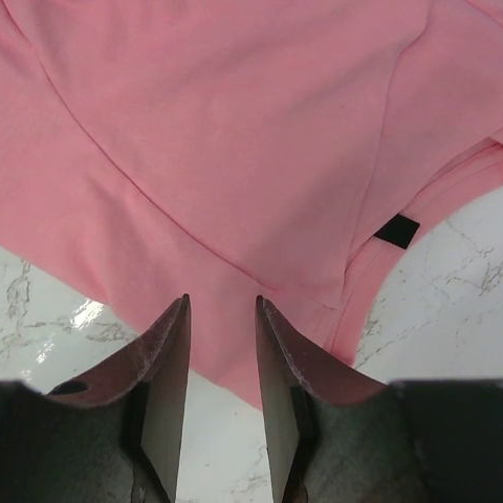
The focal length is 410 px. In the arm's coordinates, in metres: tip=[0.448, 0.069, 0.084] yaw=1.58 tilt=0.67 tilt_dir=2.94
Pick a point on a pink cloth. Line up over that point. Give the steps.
Pink cloth: pixel (219, 152)
Spot straight below the gripper: (202, 265)
Gap right in the image ≈ 0.010 m
Gap up in the image ≈ 0.057 m
Image right, in the arm's axes = (cos(yaw), sin(yaw)) = (cos(1.58), sin(1.58)) = (-0.009, 1.000)
Image up, in the arm's axes = (-sin(yaw), cos(yaw)) = (-1.000, -0.009)
Move = gap right × image right + gap up × image up = 0.010 × (-0.009, 1.000) + 0.057 × (-1.000, -0.009) = (-0.057, 0.009) m
Goal = tip + move = (0.448, 0.069) + (-0.057, 0.009) = (0.391, 0.078) m
Length of the move = √((-0.057)² + 0.009²) = 0.058 m
Lined up to begin with (within 0.02 m)? 0.058 ≥ 0.02, so no
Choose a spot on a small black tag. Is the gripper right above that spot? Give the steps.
Small black tag: pixel (400, 230)
Spot straight below the gripper: (202, 265)
Gap right in the image ≈ 0.107 m
Gap up in the image ≈ 0.016 m
Image right, in the arm's axes = (cos(yaw), sin(yaw)) = (cos(1.58), sin(1.58)) = (-0.009, 1.000)
Image up, in the arm's axes = (-sin(yaw), cos(yaw)) = (-1.000, -0.009)
Move = gap right × image right + gap up × image up = 0.107 × (-0.009, 1.000) + 0.016 × (-1.000, -0.009) = (-0.017, 0.107) m
Goal = tip + move = (0.448, 0.069) + (-0.017, 0.107) = (0.431, 0.176) m
Length of the move = √((-0.017)² + 0.107²) = 0.108 m
Lined up (within 0.02 m)? 0.108 ≥ 0.02, so no
